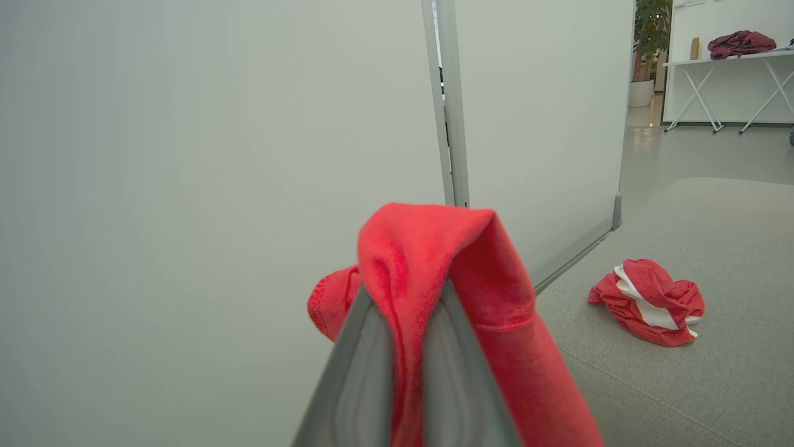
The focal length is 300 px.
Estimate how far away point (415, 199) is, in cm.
68.1
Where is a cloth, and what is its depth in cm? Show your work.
Pixel: (654, 303)
Opposite edges: (633, 333), (666, 271)
Size in the image = √((666 − 633)² + (333 − 271)²) = 70 px
Physical size ≈ 11.6 cm
Distance from the camera = focal length × physical size ÷ size in the image = 300 × 11.6 ÷ 70 = 49.7 cm
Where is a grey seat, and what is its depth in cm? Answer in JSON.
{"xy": [698, 395], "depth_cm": 39.5}
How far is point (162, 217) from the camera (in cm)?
41.5
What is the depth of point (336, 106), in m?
0.53
